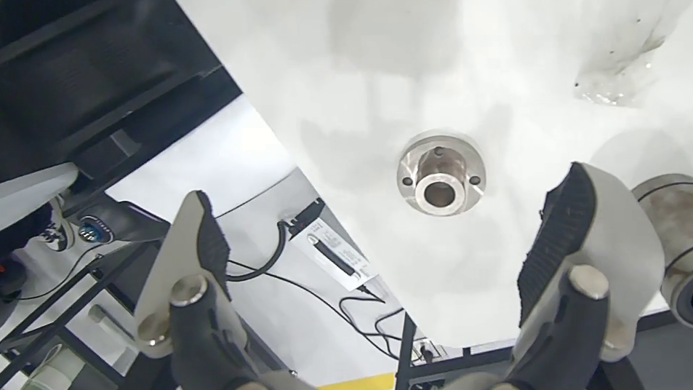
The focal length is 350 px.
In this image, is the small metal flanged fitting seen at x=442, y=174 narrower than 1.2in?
no
